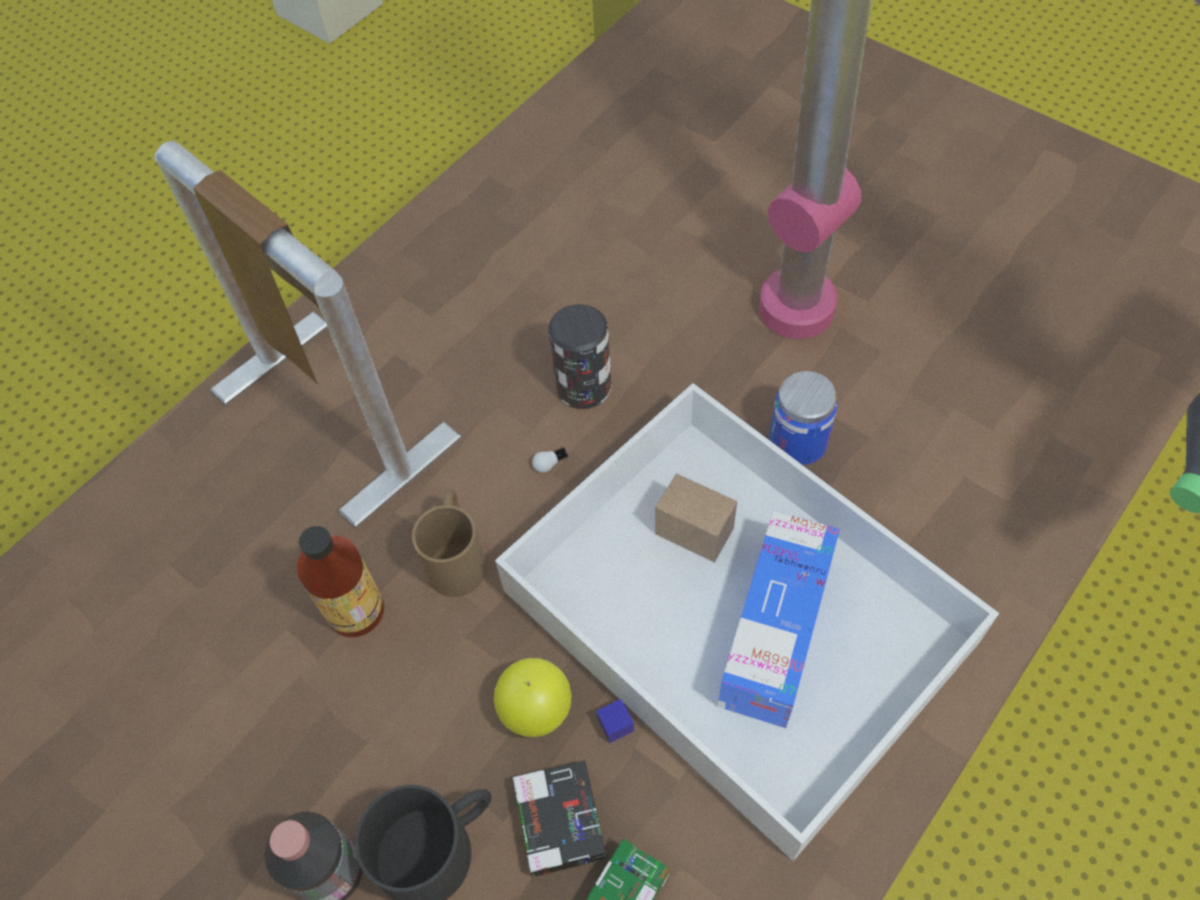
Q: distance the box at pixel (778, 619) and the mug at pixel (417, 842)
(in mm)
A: 408
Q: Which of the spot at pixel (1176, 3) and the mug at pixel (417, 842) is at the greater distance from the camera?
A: spot at pixel (1176, 3)
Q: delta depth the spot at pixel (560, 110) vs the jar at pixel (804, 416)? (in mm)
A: 406
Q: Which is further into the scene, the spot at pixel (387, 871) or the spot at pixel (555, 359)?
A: spot at pixel (555, 359)
